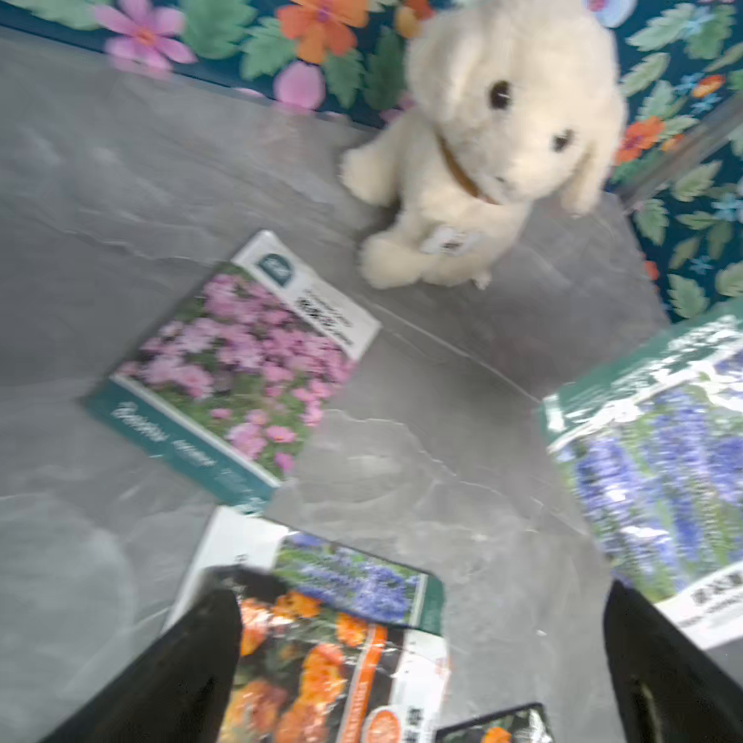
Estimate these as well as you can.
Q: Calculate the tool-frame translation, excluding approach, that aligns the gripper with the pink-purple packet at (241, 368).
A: Left 12.9 cm; down 3.6 cm.
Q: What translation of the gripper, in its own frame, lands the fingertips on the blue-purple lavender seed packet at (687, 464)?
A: Right 12.6 cm; down 4.1 cm; forward 10.1 cm.
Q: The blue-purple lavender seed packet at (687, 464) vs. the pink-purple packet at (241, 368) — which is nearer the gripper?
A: The blue-purple lavender seed packet.
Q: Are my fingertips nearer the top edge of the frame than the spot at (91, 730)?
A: Yes.
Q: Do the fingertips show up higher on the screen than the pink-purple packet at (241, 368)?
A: No.
